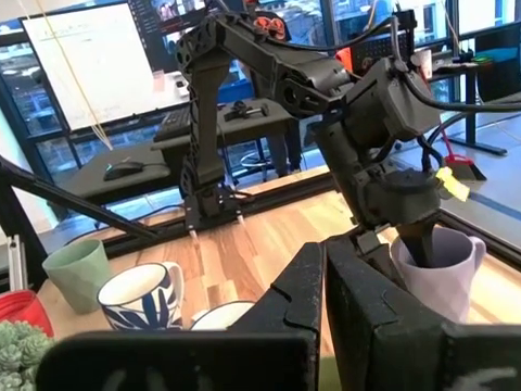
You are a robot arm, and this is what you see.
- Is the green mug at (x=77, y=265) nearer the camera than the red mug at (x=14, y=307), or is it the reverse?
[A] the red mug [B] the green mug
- [A]
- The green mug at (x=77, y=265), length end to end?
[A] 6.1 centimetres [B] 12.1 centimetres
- [B]
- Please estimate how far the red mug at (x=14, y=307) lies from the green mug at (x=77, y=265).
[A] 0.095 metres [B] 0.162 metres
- [A]
